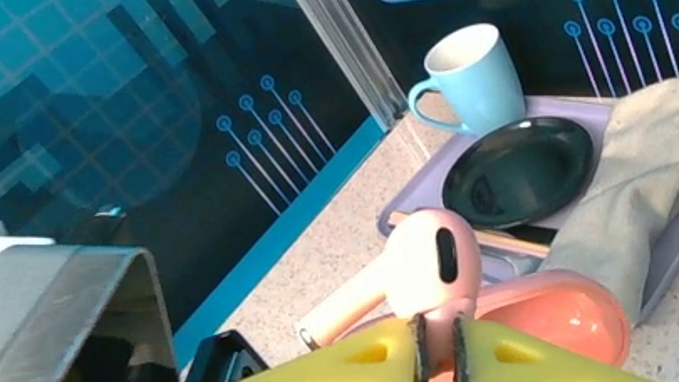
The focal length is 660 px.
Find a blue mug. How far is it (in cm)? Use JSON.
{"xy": [468, 66], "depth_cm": 63.9}
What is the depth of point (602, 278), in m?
0.44
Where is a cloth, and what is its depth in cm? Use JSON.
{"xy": [658, 133], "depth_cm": 54.7}
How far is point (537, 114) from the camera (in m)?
0.70
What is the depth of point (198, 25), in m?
0.73
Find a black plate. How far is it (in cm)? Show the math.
Pixel: (527, 170)
Opposite edges: (443, 199), (593, 149)
Span in the image = sqrt((593 - 443)^2 + (199 - 149)^2) = 158 px
True span ≈ 14.7 cm
Distance from the camera = focal length * true span / span in the image = 660 * 14.7 / 158 = 61.4 cm
